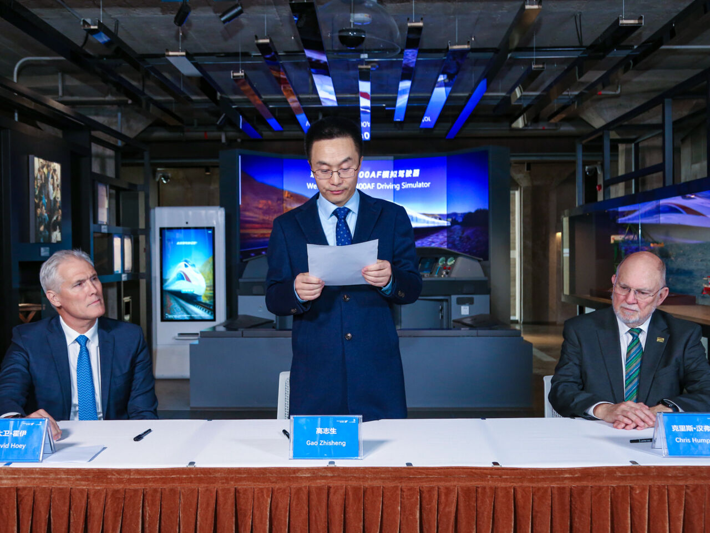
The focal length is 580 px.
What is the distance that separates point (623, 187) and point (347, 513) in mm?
10827

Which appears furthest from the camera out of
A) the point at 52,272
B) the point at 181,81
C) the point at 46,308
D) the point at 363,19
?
the point at 181,81

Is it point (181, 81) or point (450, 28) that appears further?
point (181, 81)

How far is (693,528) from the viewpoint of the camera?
1.38 metres

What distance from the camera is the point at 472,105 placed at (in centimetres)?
780

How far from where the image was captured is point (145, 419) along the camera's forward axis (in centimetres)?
204

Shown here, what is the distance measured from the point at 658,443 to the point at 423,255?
23.0 feet

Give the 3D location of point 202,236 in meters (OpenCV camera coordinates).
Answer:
(-1.99, -0.40, 7.62)

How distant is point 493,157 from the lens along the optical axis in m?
8.27

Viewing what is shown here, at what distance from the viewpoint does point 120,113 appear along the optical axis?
973 cm

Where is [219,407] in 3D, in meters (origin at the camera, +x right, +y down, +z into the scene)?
(-1.30, 1.36, 5.60)

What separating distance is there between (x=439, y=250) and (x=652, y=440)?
6.95 meters

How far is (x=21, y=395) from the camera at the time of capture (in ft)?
6.73

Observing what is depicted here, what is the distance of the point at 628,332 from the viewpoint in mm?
2293

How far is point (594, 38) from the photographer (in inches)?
287

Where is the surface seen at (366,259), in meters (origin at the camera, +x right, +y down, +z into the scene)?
(0.03, -0.02, 1.66)

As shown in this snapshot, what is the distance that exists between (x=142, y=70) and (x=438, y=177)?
4.58m

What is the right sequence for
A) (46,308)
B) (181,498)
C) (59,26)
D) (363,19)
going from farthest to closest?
(59,26)
(46,308)
(363,19)
(181,498)

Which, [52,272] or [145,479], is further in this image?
[52,272]

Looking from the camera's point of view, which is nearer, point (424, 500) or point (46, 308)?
point (424, 500)

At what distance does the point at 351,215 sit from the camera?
76.2 inches

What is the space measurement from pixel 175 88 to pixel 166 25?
3.55 ft

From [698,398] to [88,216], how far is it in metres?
6.69
